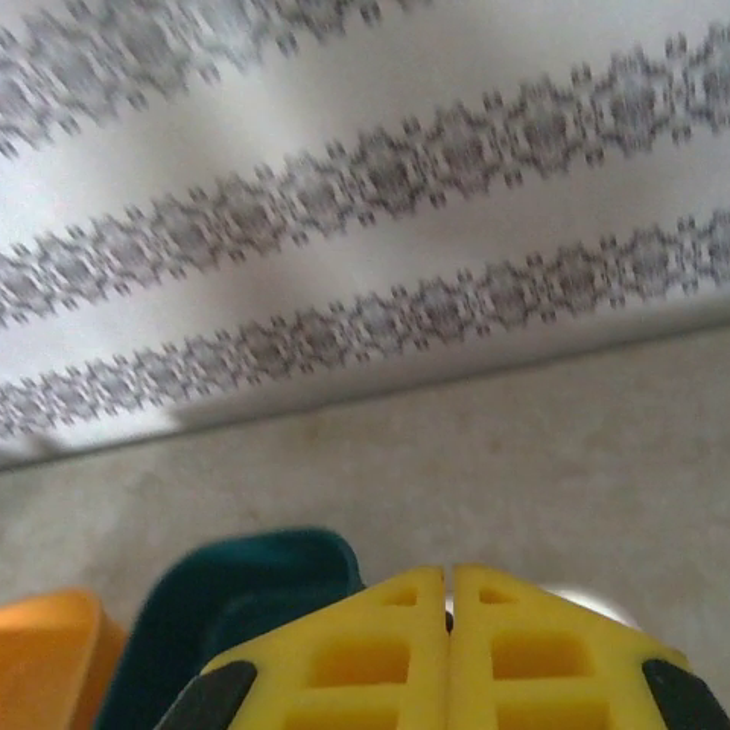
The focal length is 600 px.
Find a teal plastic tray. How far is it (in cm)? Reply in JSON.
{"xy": [238, 589], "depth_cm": 45.1}
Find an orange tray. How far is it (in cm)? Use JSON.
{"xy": [35, 660], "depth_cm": 47.2}
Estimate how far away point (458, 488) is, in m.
0.478
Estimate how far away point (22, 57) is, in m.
0.401
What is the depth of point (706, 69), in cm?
38.5
